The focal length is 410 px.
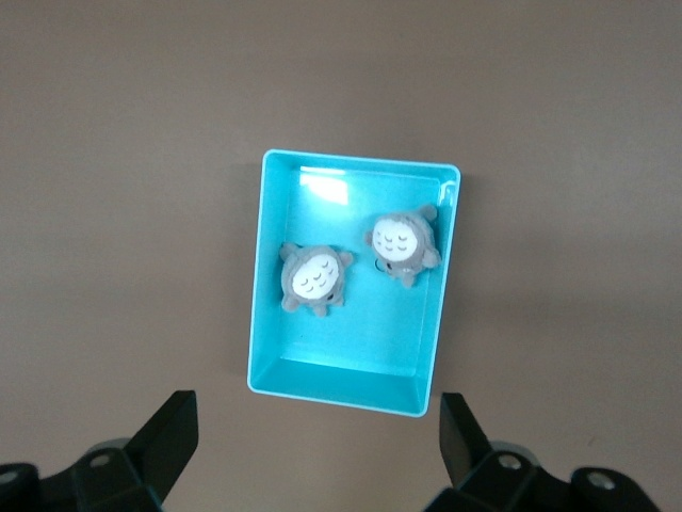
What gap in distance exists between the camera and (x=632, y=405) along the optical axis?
0.602 metres

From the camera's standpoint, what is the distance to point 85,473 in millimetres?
100

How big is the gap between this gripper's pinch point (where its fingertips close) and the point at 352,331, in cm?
47.3

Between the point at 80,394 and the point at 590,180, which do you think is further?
the point at 80,394

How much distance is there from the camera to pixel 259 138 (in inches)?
23.97

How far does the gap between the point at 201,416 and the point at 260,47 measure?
1.919 feet

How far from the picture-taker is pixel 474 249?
597 millimetres

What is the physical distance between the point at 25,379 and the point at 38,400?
0.044 m

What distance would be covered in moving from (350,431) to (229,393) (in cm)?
20.5

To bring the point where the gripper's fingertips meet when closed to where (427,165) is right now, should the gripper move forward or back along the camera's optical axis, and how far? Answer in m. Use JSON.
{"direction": "forward", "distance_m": 0.326}

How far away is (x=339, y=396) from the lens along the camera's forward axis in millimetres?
565

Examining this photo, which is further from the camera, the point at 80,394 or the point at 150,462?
the point at 80,394

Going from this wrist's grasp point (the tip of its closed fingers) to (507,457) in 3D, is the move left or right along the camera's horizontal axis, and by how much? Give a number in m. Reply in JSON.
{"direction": "right", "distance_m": 0.053}

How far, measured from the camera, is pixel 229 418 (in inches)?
26.72

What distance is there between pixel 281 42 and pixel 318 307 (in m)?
0.385

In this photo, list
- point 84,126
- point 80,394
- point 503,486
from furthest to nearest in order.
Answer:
point 80,394 > point 84,126 > point 503,486

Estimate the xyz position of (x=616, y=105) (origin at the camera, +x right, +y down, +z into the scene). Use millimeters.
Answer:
(365, -209, 549)

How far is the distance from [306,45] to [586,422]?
690 mm

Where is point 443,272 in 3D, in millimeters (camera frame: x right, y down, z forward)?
(121, 14, 504)

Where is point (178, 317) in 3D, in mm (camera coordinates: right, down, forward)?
(-267, 91, 663)

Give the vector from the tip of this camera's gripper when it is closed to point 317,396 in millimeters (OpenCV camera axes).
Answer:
(-27, 122, 396)

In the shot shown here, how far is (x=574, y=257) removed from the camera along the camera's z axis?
582 millimetres

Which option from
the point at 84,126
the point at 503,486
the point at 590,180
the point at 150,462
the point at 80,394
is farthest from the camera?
the point at 80,394

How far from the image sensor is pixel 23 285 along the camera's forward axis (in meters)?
0.685

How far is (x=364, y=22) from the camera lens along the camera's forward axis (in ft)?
1.872

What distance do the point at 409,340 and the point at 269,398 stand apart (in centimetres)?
24.6
